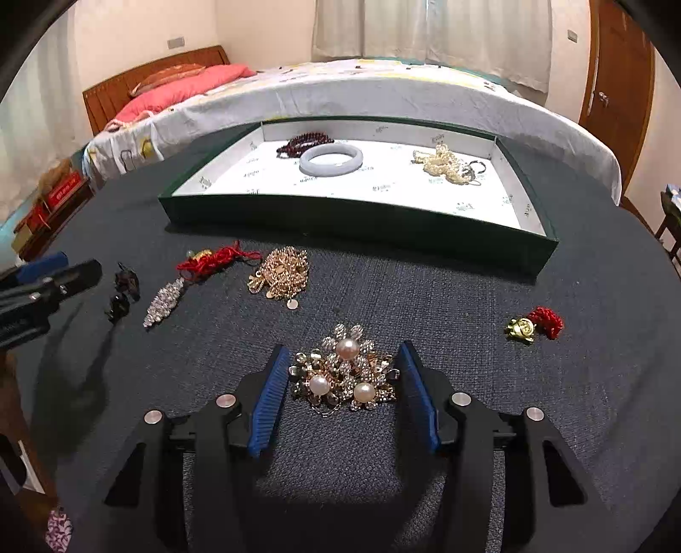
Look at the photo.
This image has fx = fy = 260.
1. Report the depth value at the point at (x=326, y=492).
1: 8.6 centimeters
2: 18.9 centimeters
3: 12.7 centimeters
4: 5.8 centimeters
1
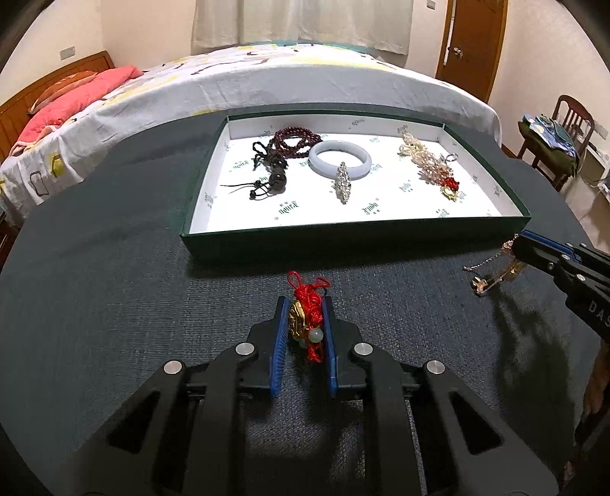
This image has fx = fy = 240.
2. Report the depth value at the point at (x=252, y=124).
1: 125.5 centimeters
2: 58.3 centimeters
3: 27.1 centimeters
3
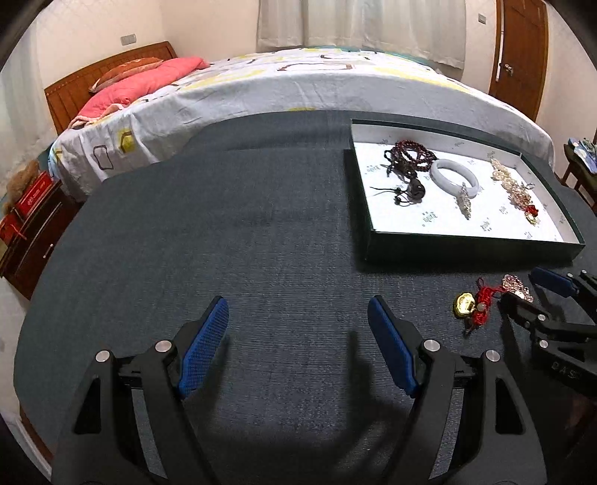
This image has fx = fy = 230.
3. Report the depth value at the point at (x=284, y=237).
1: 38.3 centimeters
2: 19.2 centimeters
2
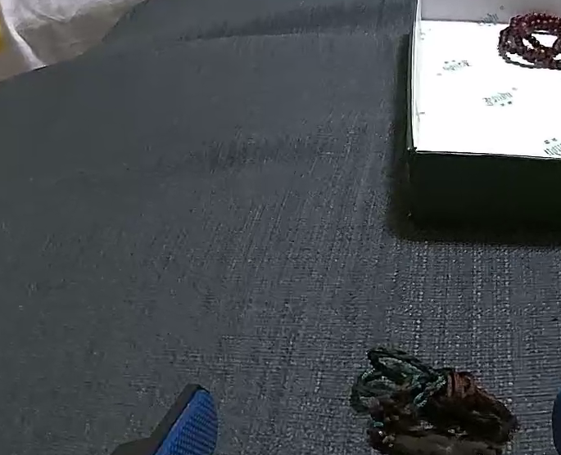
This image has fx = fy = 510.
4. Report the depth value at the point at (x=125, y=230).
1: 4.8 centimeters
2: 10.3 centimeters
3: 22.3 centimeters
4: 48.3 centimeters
3
